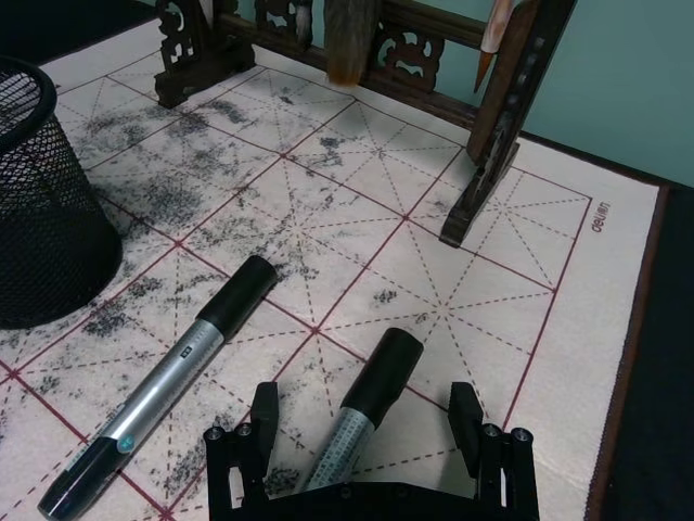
- please estimate depth for the surface at (300, 143)
A) 54.5 cm
B) 18.4 cm
C) 31.7 cm
D) 93.9 cm
- C)
- Which one's further back, the surface at (205, 353) or the surface at (555, 318)?
A) the surface at (205, 353)
B) the surface at (555, 318)
- B)
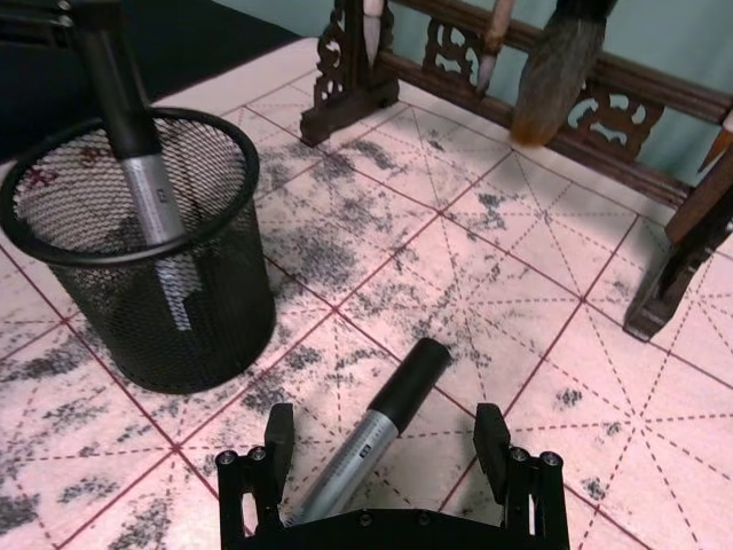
- please estimate depth for the pen holder at (217, 308)
A) 2.8 cm
B) 18.1 cm
C) 5.3 cm
D) 9.8 cm
- B)
